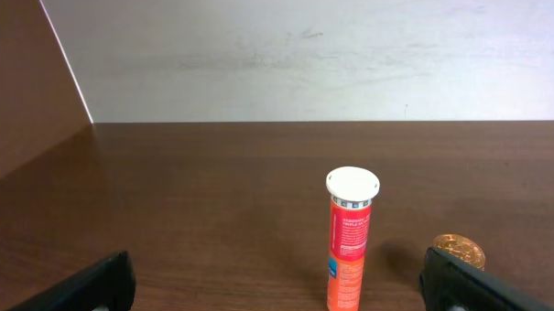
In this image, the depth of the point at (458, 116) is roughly 22.7 inches.
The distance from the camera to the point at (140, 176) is 19.1 inches.
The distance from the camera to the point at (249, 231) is 14.0 inches.
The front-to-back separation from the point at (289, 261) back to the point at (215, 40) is 10.5 inches.
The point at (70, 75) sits 26.0 inches from the camera.
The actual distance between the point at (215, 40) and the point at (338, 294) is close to 20.0 inches.
